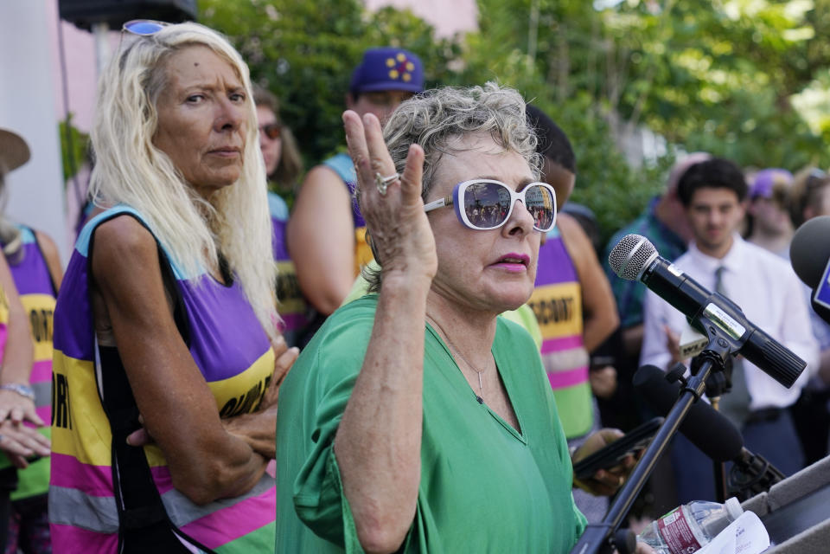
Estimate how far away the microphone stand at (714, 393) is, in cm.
235.0
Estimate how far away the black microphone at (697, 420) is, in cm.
224.2
